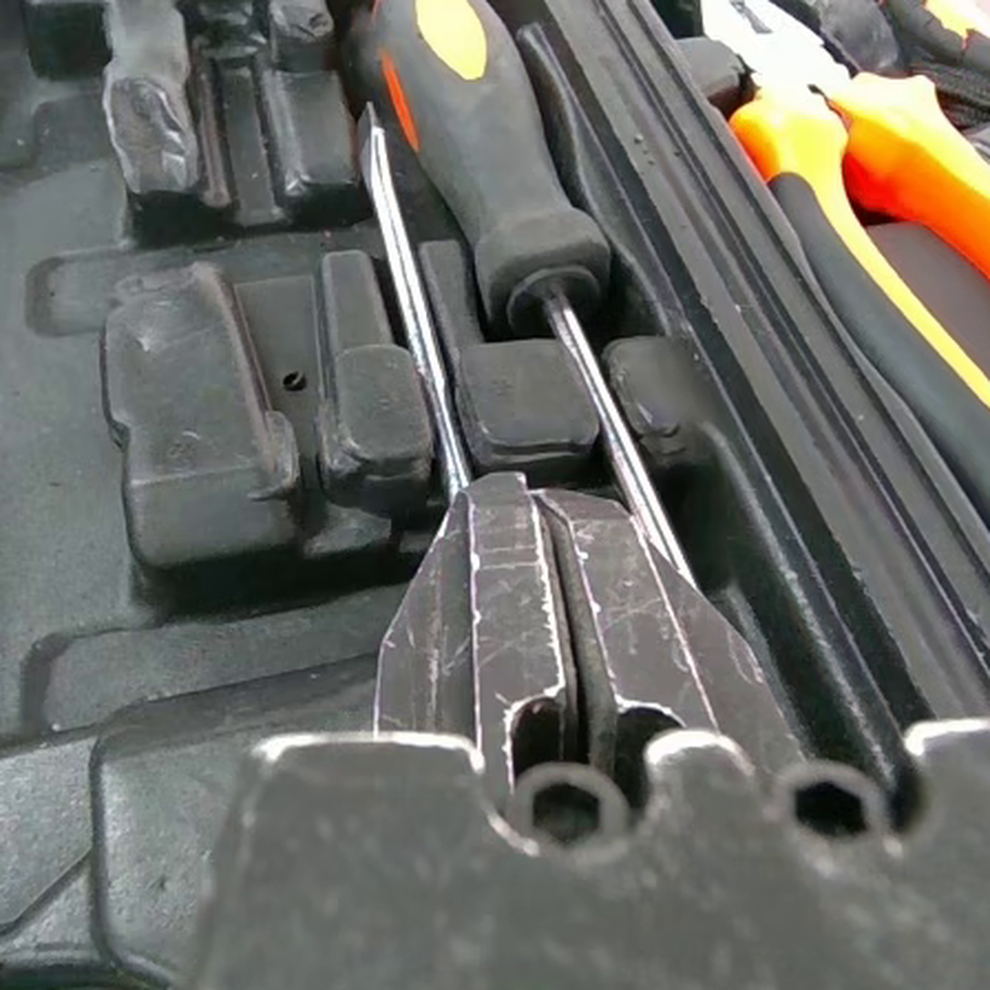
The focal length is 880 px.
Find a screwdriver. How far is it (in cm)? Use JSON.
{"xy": [458, 80], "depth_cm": 15.2}
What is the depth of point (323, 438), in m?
0.12
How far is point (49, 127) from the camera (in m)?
0.17
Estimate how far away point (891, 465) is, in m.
0.11
